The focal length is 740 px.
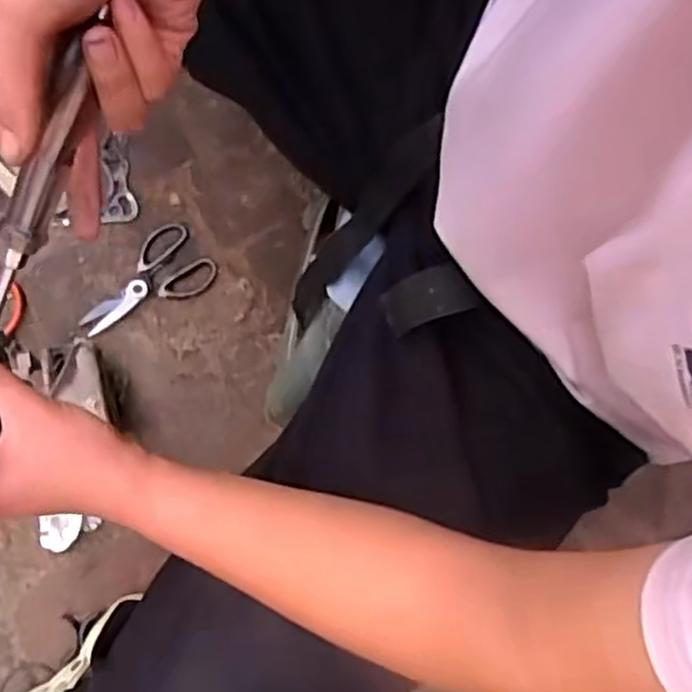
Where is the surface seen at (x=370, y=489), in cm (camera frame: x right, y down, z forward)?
(1.3, 9.5, 48.4)

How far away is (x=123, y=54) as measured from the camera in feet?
0.888

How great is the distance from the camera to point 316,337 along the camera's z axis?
69.4 centimetres

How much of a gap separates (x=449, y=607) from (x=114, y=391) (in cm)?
59.5

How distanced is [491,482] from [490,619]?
0.162 meters

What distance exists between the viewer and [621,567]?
1.111 feet

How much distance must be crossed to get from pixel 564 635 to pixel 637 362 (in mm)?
121

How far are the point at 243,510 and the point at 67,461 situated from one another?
94mm

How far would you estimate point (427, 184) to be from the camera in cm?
48.2

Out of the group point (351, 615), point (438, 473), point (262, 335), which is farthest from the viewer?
point (262, 335)

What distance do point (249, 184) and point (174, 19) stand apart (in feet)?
2.215

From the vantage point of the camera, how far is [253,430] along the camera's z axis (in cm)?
90.0

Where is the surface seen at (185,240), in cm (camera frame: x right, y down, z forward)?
(-20.7, -13.2, 91.9)

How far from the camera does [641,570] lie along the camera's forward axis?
1.085ft

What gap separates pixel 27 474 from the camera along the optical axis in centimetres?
34.6

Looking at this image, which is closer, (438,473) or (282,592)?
(282,592)

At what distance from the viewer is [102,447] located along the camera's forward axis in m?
0.364

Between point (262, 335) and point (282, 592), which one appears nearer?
point (282, 592)

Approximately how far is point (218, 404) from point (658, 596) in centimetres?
66.7

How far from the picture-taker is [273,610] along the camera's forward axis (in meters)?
0.378

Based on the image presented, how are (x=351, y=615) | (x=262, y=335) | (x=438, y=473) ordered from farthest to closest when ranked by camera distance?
1. (x=262, y=335)
2. (x=438, y=473)
3. (x=351, y=615)

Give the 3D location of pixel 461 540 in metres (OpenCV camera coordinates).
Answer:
(0.056, 0.102, 0.387)
